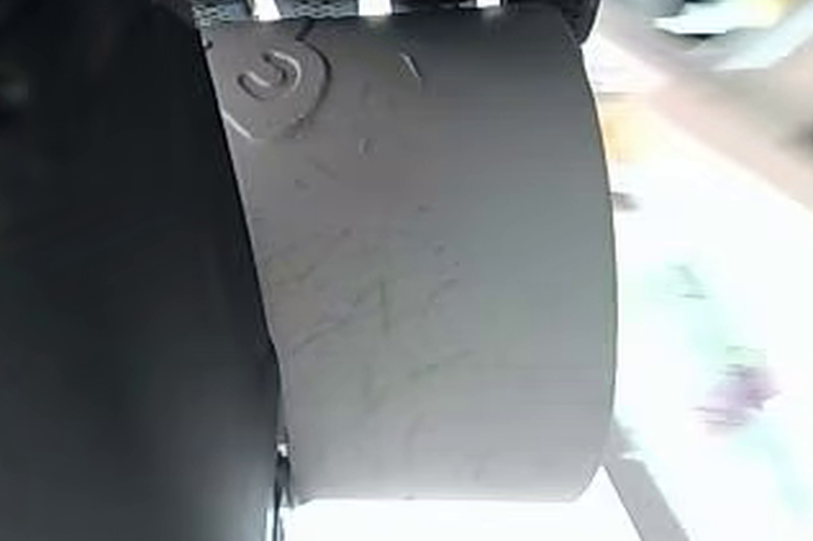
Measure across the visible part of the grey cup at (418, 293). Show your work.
True size ≈ 5.8 cm
Edge pixels: (400, 18), (432, 499)
Size in pixels = √((432 - 400)² + (499 - 18)²) = 482 px
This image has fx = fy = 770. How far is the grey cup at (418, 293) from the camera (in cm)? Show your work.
Distance from the camera = focal length × true size / size in pixels = 770 × 5.8 / 482 = 9.3 cm
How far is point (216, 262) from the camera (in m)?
0.066
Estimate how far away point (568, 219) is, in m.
0.089
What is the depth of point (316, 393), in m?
0.088
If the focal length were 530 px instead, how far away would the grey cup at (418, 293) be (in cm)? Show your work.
Distance from the camera = focal length × true size / size in pixels = 530 × 5.8 / 482 = 6.4 cm
